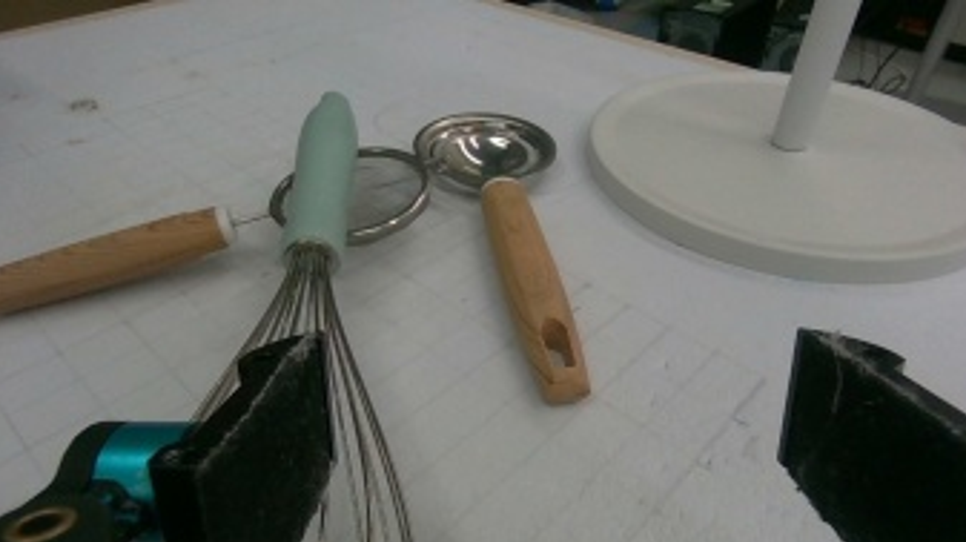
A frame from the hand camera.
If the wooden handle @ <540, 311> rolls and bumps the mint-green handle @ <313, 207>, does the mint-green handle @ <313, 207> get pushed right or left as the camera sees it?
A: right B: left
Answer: B
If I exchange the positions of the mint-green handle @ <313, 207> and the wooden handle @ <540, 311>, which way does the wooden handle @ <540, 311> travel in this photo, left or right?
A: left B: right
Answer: A
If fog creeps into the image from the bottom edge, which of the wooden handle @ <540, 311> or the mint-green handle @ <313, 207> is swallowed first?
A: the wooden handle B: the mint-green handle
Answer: A
